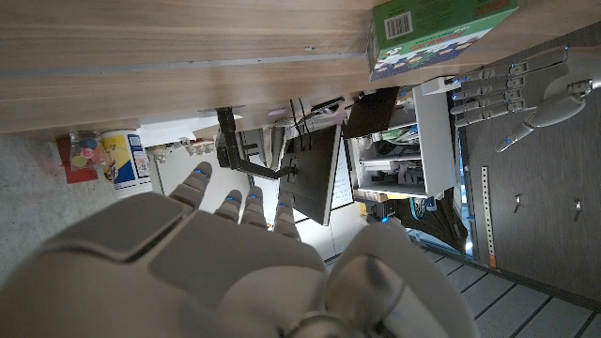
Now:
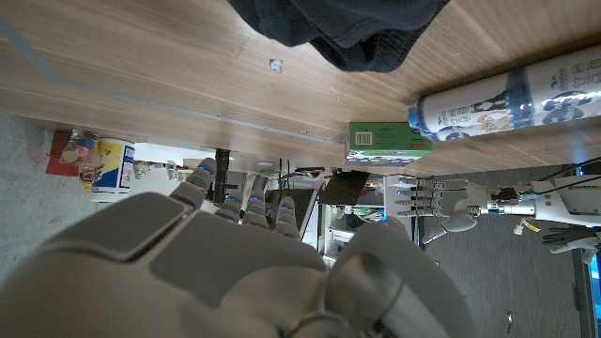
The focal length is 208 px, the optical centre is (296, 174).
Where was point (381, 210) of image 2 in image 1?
[414, 128]
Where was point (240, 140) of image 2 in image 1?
[239, 89]
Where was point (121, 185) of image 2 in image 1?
[140, 176]
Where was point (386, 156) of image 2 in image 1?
[434, 45]
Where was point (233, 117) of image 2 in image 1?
[212, 57]
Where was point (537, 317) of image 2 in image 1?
out of view
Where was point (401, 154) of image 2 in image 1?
[460, 33]
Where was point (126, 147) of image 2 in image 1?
[129, 136]
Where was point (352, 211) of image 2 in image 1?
[381, 137]
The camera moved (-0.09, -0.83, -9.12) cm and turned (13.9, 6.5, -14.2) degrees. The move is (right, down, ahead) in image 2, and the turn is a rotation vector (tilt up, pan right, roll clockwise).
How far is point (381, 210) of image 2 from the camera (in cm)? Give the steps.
Match in image 1: (414, 128)
Lens distortion: small
Without the rotation = (414, 128) rotated by (-13.9, -6.5, 14.2) degrees = (385, 205)
Shift in y = 205 - 210 = -5 px, too small to triangulate
Depth by eye ~ 228.6 cm
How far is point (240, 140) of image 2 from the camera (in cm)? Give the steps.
Match in image 1: (239, 89)
Lens distortion: small, but non-square pixels can throw off triangulation
Depth by eye ~ 57.7 cm
